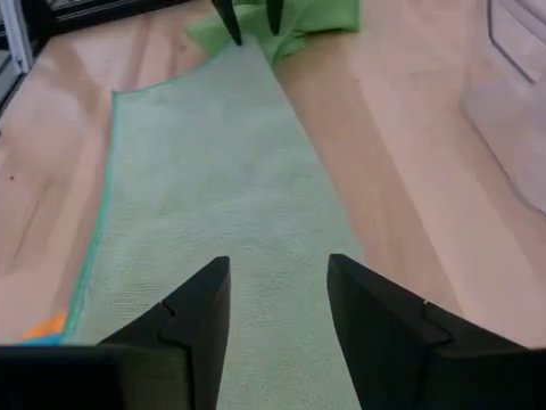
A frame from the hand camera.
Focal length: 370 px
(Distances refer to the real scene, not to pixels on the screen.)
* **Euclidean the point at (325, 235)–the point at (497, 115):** 15.3cm
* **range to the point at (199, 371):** 6.4cm
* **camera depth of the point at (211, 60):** 41.7cm
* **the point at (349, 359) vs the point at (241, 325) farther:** the point at (241, 325)
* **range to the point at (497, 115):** 27.6cm
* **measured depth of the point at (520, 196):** 24.9cm
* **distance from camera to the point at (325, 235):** 25.2cm
